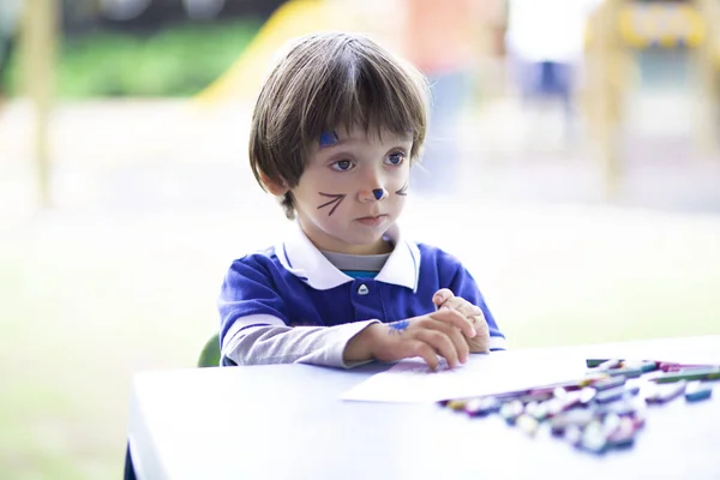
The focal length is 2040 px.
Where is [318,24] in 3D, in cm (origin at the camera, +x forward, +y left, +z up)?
(1210, 25, 128)

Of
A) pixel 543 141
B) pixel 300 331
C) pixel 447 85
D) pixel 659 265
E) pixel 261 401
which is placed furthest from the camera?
pixel 543 141

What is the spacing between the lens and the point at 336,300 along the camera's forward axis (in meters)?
2.30

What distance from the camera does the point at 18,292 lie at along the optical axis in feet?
22.1

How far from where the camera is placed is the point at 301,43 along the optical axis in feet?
7.93

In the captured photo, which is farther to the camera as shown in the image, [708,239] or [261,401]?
[708,239]

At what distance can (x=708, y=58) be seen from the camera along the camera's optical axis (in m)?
12.9

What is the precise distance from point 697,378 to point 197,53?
11.9 meters

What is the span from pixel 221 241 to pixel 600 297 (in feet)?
7.16

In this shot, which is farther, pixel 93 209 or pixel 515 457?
pixel 93 209

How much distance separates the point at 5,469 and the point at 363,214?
2.20m

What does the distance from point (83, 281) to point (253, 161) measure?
4.69 m

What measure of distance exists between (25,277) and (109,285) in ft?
1.04

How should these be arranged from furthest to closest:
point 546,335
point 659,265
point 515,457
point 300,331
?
1. point 659,265
2. point 546,335
3. point 300,331
4. point 515,457

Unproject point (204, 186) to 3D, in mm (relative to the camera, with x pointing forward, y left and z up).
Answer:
(12292, 936, 322)

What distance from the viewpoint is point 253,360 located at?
2029mm

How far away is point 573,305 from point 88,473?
2650 millimetres

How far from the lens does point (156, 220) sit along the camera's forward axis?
9.70m

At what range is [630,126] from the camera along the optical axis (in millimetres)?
18153

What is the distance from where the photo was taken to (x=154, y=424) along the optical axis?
1480 millimetres

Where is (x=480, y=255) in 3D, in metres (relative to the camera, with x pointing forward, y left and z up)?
(7.82, -0.46, -0.06)

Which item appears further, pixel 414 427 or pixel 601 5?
pixel 601 5

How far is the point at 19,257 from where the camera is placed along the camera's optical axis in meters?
7.69
